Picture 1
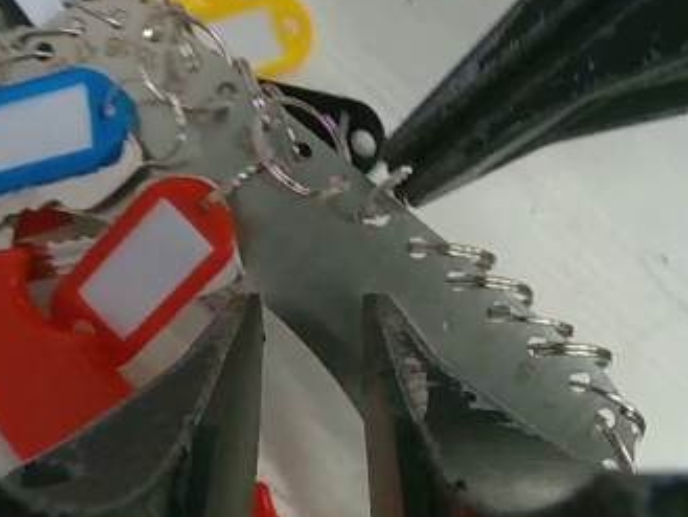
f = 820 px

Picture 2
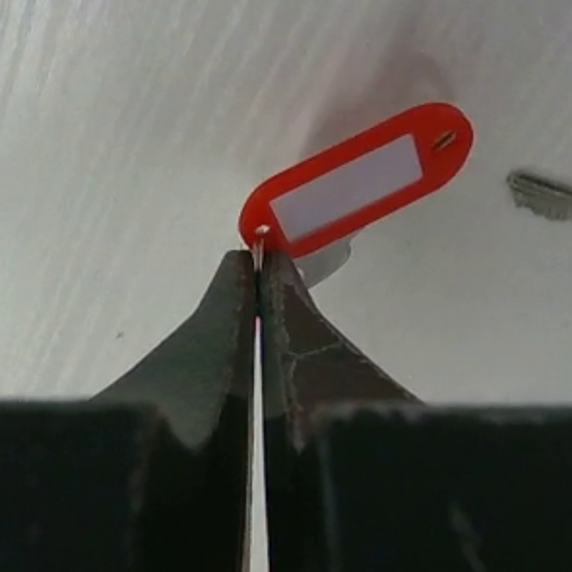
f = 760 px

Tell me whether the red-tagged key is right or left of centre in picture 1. left
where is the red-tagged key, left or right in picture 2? right
